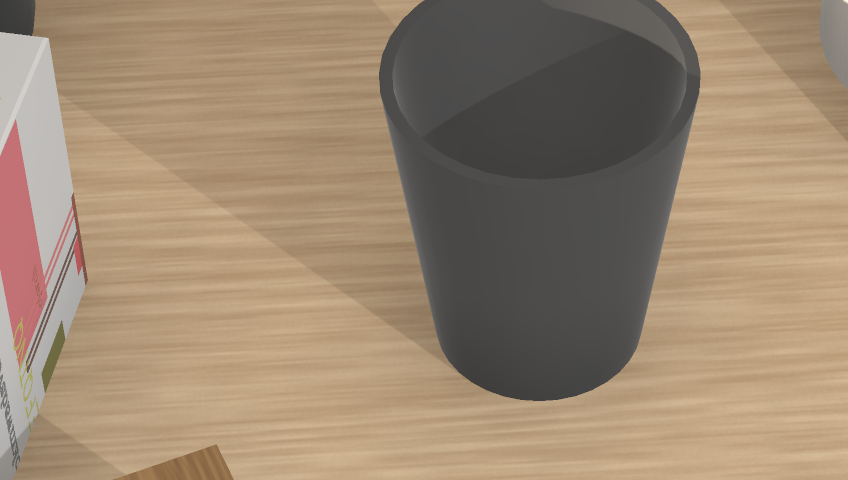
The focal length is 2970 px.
range to the cup at (539,111):
27.6 inches.
the cup at (539,111) / the surface at (257,259) distance:
3.2 inches.
line length the surface at (667,475) to the surface at (605,320):
1.5 inches.
